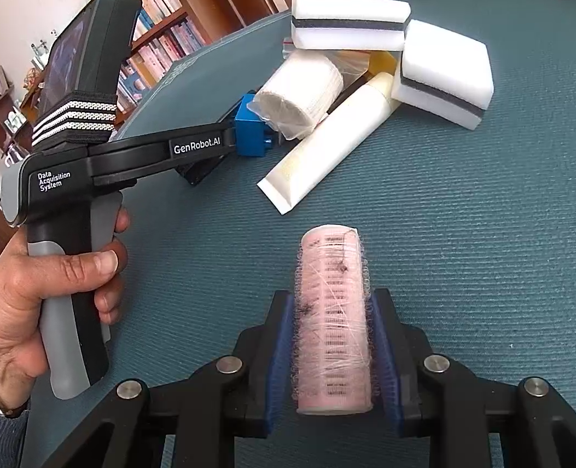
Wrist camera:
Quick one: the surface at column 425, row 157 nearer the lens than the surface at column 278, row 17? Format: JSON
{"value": true}

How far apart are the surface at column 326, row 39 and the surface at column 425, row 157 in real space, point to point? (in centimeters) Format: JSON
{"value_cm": 7.7}

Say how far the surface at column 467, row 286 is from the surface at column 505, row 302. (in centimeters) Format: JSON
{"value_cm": 1.5}

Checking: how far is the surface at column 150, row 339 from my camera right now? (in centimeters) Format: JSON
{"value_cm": 17.5}

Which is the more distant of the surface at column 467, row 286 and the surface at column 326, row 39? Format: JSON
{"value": "surface at column 326, row 39"}

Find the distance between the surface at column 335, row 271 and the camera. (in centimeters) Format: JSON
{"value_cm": 12.0}

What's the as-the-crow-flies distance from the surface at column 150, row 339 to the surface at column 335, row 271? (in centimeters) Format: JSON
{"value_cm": 12.1}

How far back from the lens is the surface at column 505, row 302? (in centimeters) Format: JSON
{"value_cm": 9.5}

